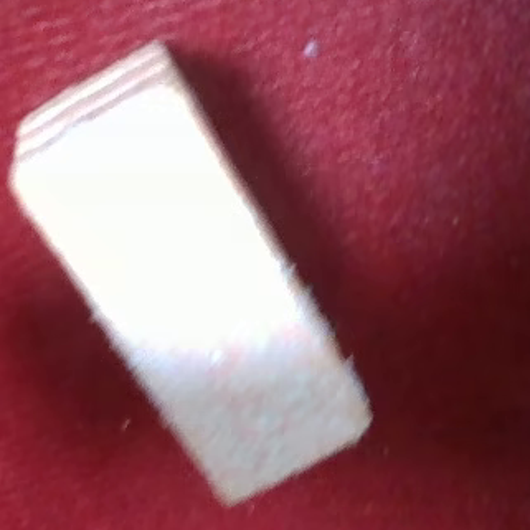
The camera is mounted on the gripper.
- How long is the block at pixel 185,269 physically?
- 7 cm
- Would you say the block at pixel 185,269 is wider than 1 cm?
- yes
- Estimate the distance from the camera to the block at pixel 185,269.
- 14 cm
